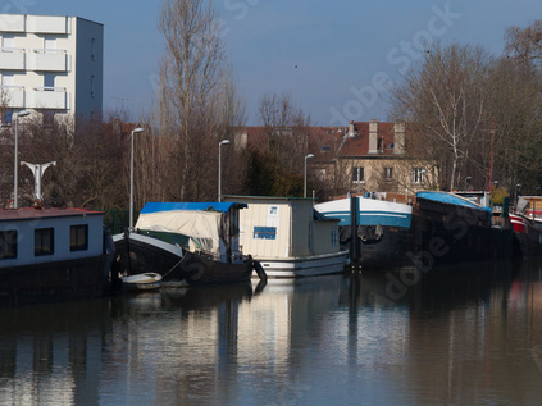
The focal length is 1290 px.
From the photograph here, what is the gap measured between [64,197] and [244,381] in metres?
43.6

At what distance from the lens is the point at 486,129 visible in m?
80.1

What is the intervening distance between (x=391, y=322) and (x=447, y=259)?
31234mm

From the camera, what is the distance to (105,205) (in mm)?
60305

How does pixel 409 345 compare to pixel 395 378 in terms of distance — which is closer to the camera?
pixel 395 378

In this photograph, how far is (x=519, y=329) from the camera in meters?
29.6

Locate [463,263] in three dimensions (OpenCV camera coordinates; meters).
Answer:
(9.59, 3.00, 63.94)

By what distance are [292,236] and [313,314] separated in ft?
46.6

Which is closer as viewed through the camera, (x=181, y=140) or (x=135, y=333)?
(x=135, y=333)

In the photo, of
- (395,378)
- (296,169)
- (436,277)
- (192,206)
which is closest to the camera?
(395,378)

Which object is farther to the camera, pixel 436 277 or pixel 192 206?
pixel 436 277

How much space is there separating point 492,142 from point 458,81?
5.00 m

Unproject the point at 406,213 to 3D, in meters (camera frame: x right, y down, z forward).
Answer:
(5.97, 0.45, 56.44)

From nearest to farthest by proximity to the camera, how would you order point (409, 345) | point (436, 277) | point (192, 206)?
point (409, 345)
point (192, 206)
point (436, 277)

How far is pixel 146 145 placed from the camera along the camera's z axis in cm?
5792

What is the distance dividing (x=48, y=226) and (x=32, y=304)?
2.23m

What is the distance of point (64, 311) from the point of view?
3151cm

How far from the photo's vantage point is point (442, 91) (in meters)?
79.4

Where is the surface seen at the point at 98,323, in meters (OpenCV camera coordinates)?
(-3.88, 2.70, 28.83)

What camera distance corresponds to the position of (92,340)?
83.3 ft

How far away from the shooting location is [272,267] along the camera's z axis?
46.0 m

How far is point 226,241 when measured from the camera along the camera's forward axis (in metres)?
42.3

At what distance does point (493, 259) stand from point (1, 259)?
41.7 metres
